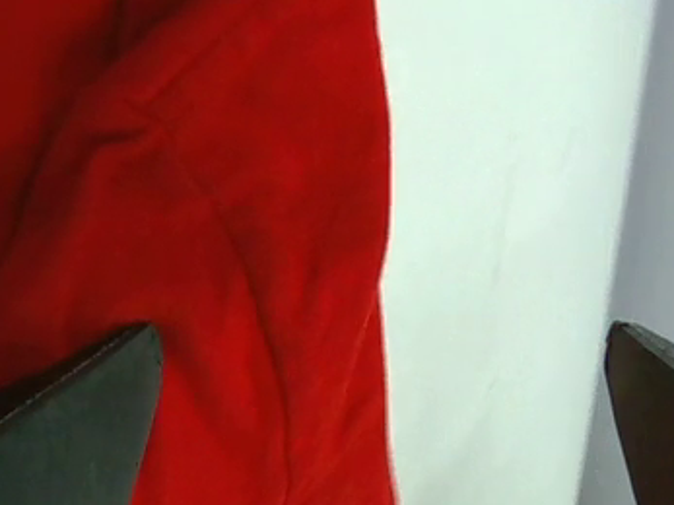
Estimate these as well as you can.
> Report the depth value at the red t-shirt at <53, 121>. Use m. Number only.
0.132
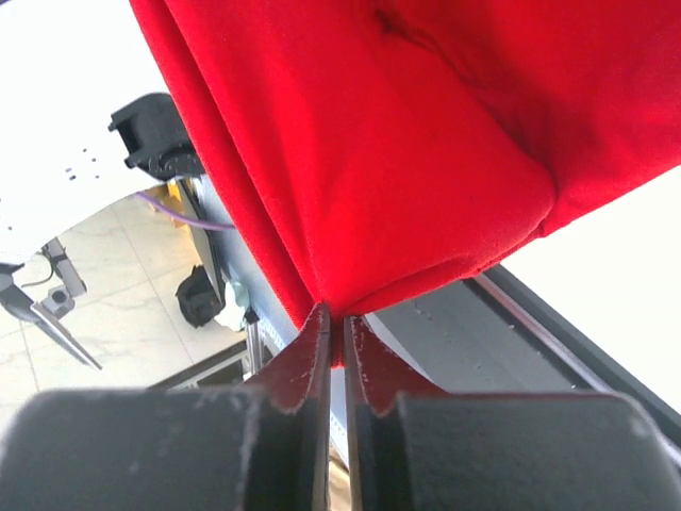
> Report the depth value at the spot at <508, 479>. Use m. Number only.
0.030
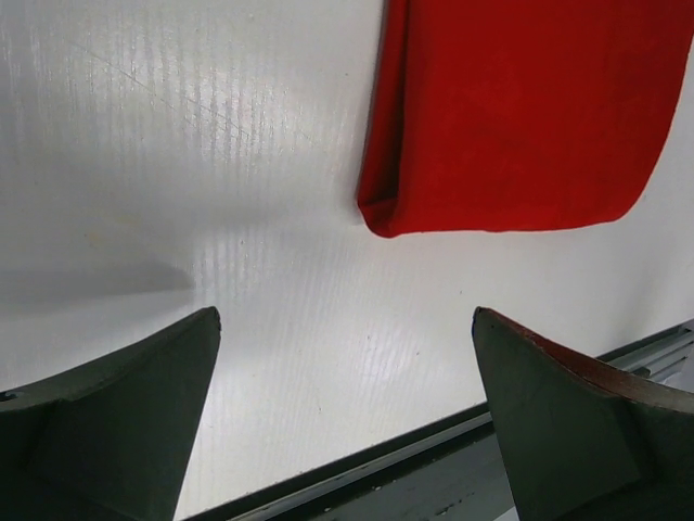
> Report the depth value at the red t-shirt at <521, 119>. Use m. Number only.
0.205
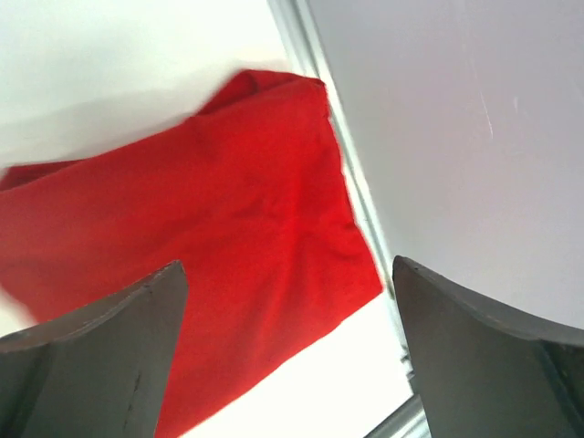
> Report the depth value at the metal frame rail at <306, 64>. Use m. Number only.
0.310
